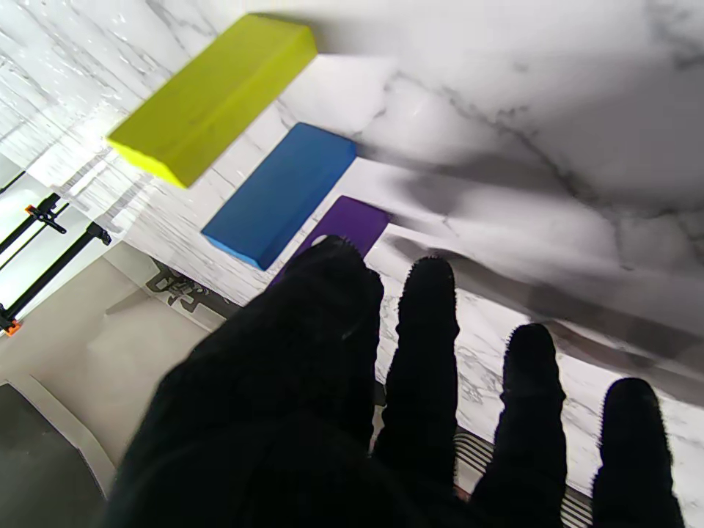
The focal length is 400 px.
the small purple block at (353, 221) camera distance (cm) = 13.2
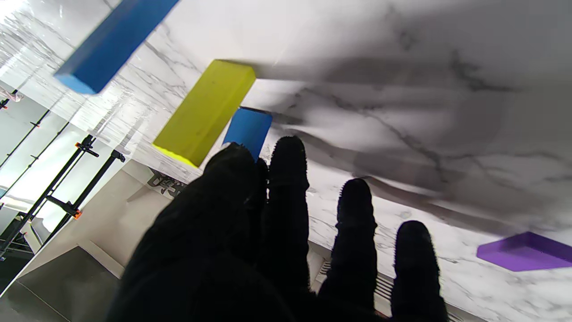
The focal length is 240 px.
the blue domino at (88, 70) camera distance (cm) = 6.0
